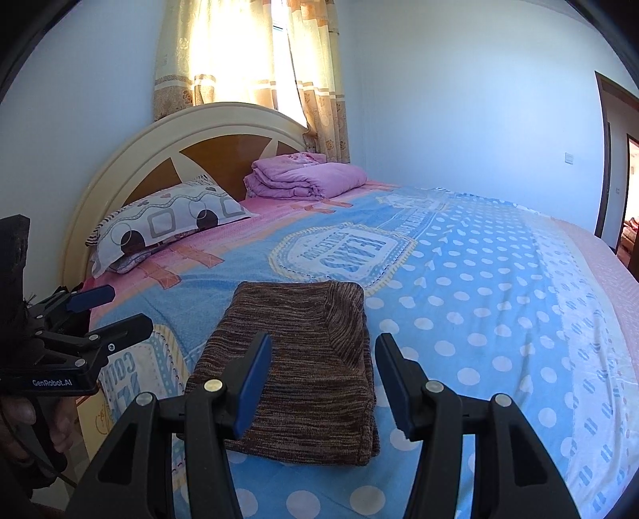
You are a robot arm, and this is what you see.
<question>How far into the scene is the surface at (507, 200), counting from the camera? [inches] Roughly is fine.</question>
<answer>64 in</answer>
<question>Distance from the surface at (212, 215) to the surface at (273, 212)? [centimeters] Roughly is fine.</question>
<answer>22 cm</answer>
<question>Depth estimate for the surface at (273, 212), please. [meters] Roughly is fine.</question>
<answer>0.85 m</answer>
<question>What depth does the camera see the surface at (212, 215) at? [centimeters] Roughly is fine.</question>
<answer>74 cm</answer>
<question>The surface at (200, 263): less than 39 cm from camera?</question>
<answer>nope</answer>
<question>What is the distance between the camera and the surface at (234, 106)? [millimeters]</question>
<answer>959 mm</answer>
